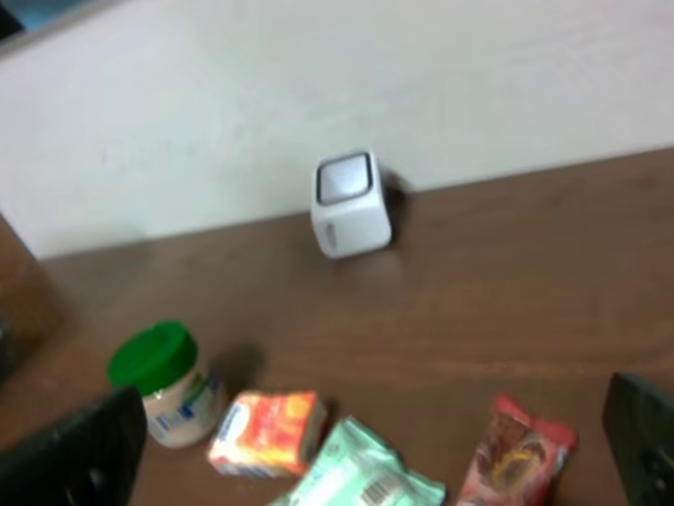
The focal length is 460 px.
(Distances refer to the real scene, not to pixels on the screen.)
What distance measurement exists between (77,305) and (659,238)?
2.500 ft

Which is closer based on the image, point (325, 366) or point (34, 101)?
point (325, 366)

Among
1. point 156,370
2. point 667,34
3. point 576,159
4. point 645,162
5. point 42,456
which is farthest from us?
point 576,159

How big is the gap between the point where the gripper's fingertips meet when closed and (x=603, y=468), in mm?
222

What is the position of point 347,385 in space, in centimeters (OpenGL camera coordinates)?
(0.9, -10.7, -36.9)

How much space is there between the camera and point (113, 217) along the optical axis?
86.4 centimetres

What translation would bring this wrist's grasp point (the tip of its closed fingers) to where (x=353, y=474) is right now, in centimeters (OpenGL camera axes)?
(0.4, -9.5, -17.2)

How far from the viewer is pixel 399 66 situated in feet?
1.81

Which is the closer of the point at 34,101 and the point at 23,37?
the point at 23,37

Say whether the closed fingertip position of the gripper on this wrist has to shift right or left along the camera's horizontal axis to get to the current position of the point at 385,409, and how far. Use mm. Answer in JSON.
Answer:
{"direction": "right", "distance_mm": 30}

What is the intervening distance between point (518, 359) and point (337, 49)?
1.409 feet

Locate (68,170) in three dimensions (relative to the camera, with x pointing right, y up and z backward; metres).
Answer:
(-0.474, 0.146, -0.834)

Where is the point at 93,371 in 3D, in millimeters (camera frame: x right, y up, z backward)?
(-274, -134, -532)

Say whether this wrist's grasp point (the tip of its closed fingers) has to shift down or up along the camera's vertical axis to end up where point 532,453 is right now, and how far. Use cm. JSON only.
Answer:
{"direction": "down", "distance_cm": 7.9}

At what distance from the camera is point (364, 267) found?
20.21 inches

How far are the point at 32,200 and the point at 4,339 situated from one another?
16.20 inches

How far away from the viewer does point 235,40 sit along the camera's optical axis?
0.60 metres

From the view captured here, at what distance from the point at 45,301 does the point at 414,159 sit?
0.64 metres

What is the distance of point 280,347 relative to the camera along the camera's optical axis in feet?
1.46

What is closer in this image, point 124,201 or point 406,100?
point 406,100

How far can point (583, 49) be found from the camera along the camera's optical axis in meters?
0.48

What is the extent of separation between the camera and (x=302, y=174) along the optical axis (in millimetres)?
681

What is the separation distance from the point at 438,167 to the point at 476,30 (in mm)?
174

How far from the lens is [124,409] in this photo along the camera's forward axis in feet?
0.29

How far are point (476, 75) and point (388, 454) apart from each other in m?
0.44

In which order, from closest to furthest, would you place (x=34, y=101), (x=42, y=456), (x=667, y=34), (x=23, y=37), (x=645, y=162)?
(x=42, y=456) < (x=667, y=34) < (x=645, y=162) < (x=23, y=37) < (x=34, y=101)

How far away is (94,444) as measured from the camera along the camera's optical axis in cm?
7.9
